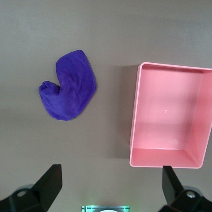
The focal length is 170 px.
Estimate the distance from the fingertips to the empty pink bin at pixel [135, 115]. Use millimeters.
336 mm
